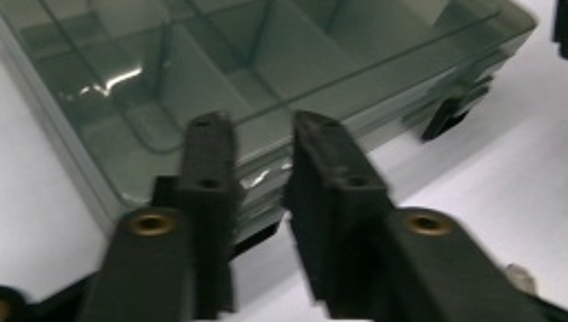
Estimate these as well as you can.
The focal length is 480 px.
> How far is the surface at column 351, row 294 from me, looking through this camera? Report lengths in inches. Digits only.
3
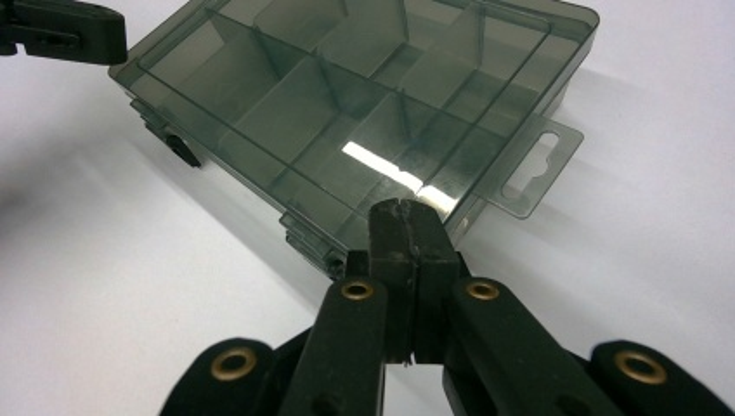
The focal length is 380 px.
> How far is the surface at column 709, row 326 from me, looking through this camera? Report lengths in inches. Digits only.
5
